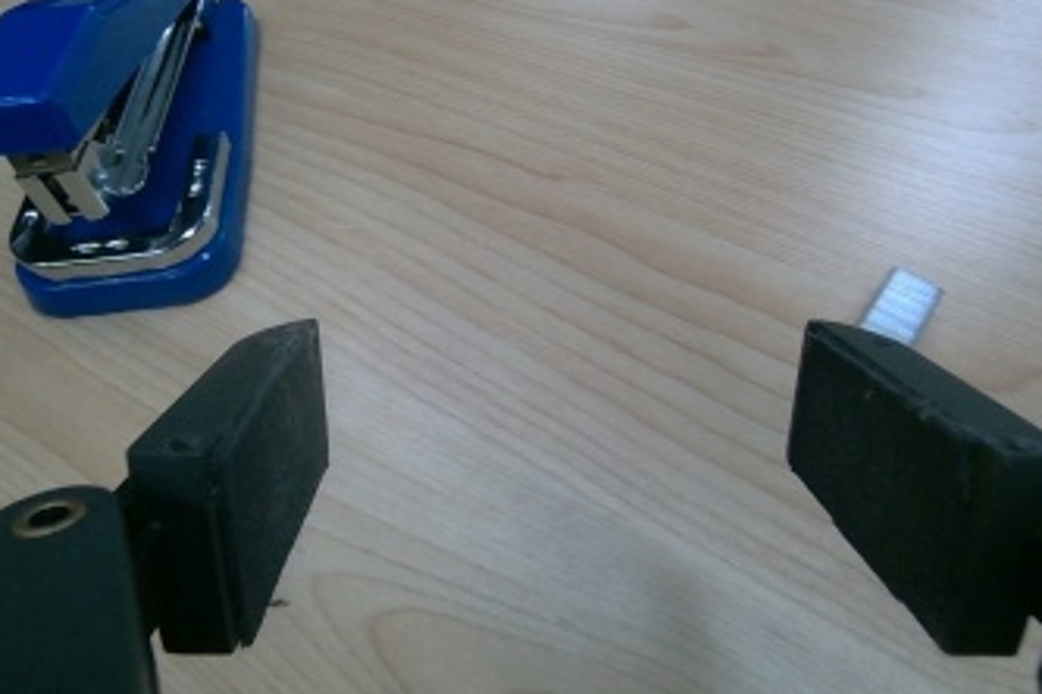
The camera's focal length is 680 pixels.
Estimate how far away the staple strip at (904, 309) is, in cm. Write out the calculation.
Physical span ≈ 1.3 cm
Opposite edges: (876, 295), (926, 320)
Span in the image = √((926 - 876)² + (320 - 295)²) = 56 px
Depth = focal length · physical span / span in the image = 680 · 1.3 / 56 = 15.8 cm
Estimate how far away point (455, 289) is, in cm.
18.3
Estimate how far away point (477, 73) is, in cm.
23.6
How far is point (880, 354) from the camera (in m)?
0.085
